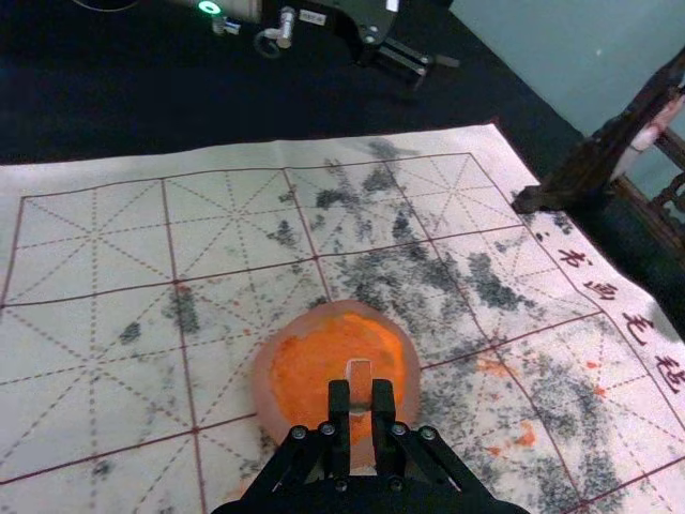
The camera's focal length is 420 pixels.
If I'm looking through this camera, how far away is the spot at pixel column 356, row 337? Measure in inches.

10.4

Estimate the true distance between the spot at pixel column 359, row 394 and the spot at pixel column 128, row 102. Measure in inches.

14.5

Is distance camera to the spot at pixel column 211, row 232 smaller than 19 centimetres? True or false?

False.

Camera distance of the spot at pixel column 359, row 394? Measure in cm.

15.4

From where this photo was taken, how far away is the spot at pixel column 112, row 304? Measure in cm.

26.5

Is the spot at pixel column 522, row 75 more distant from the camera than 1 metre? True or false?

False.

